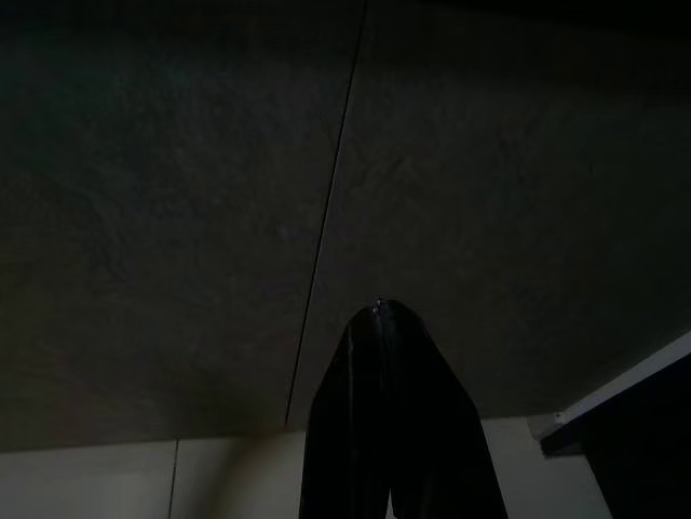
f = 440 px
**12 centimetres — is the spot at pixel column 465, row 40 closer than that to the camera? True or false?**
False.

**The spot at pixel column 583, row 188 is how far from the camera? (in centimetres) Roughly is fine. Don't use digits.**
Thirty-five centimetres.

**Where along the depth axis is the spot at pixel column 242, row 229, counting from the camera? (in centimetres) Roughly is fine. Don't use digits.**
Thirty-four centimetres.

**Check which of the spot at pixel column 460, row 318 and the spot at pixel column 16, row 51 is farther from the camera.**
The spot at pixel column 460, row 318.

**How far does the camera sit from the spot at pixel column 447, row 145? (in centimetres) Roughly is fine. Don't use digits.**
Thirty centimetres.

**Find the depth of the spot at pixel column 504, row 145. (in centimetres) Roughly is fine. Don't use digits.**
Thirty-one centimetres.

